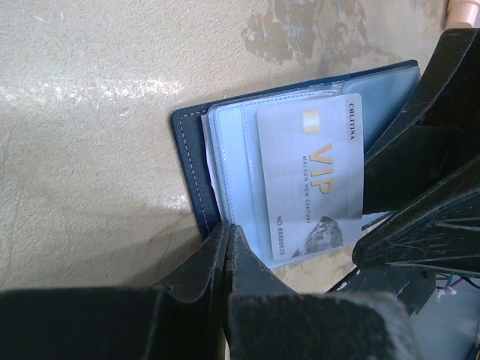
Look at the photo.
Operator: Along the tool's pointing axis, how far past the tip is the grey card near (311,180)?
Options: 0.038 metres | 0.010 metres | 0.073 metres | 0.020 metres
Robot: 0.020 metres
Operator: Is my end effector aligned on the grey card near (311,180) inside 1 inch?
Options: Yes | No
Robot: No
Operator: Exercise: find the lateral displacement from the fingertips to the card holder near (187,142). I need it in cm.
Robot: 1.7 centimetres to the left
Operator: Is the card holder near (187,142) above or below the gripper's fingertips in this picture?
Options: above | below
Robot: above
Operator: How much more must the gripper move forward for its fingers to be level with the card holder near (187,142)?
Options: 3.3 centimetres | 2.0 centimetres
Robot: 2.0 centimetres
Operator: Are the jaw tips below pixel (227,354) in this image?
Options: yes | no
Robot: no
